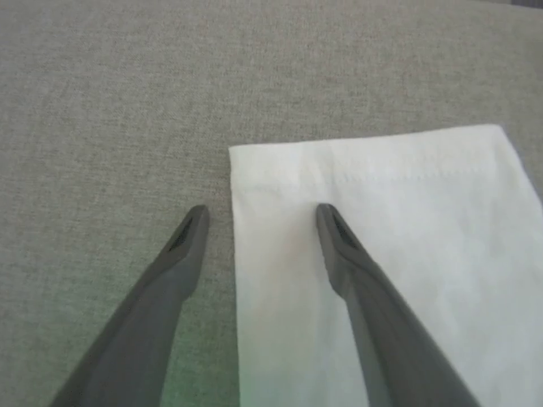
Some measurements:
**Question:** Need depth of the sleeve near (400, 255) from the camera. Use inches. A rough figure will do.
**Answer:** Looks like 4 in.

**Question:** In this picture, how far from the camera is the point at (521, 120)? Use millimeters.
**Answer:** Approximately 115 mm.

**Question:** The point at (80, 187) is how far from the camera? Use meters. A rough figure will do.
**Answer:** It's 0.11 m away.

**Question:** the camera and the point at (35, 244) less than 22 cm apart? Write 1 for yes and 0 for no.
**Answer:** 1

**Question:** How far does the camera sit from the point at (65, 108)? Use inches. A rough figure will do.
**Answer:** Looks like 5 in.

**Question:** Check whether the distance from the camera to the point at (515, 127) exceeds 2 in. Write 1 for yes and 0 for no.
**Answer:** 1

